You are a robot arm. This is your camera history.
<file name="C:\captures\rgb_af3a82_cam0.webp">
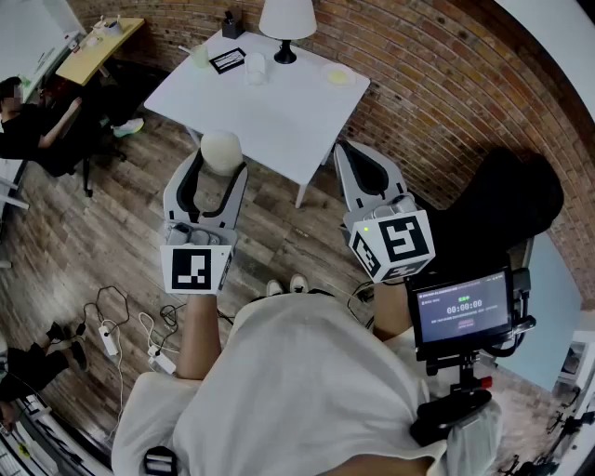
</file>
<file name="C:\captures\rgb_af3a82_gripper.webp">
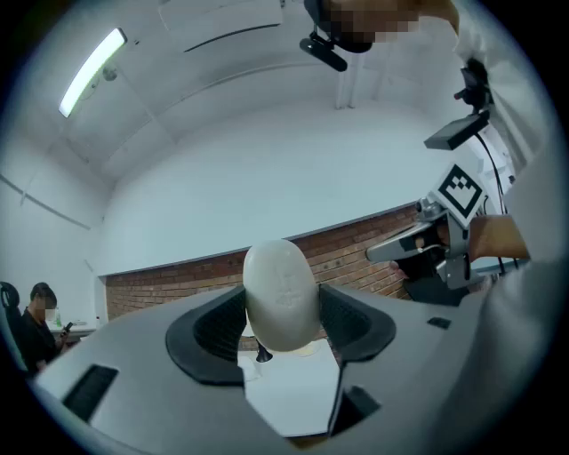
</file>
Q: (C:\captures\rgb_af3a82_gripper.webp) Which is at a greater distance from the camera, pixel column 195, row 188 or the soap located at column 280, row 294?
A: My answer is pixel column 195, row 188.
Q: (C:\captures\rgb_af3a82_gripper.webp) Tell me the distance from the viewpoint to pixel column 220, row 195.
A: 939 mm from the camera.
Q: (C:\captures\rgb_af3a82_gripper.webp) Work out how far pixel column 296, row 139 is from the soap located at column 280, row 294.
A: Looks like 1312 mm.
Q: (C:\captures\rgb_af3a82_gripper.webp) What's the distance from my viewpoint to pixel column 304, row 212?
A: I'd say 842 mm.
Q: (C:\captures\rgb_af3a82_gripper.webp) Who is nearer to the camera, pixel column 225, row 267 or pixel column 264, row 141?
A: Pixel column 225, row 267 is closest.
